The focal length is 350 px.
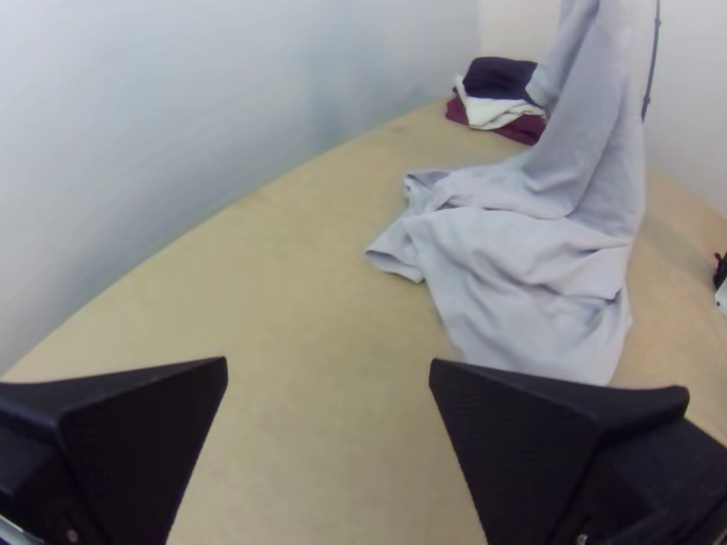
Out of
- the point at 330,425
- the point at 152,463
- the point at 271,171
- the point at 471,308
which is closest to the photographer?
the point at 152,463

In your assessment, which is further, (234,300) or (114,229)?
(114,229)

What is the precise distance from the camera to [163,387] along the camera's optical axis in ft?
0.21

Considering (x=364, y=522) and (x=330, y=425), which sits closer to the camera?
(x=364, y=522)

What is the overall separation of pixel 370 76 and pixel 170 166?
1.560 ft

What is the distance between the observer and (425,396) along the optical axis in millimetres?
279

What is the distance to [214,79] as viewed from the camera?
0.47m

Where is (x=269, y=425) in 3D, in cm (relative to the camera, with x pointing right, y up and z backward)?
(-7.8, -13.0, -26.8)

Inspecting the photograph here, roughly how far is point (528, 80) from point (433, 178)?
34.2 cm

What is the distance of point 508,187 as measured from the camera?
1.245 ft

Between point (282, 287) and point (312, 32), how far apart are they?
0.50 metres

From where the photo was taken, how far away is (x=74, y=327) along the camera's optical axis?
350 mm

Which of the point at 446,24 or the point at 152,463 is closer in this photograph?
the point at 152,463

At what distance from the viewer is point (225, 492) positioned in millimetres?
226

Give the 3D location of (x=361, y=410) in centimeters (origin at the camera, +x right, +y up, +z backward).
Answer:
(0.0, -11.4, -27.5)

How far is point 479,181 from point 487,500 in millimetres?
377

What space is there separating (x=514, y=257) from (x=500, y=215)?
2.30 inches

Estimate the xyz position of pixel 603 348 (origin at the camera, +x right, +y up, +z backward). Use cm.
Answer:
(23.2, -7.0, -27.0)

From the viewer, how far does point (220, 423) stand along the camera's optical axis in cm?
26.9

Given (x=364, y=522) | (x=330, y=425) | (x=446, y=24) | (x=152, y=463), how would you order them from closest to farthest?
(x=152, y=463), (x=364, y=522), (x=330, y=425), (x=446, y=24)

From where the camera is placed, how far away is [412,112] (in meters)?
0.67

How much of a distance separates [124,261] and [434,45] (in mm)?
897

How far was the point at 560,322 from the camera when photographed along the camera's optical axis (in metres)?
0.30
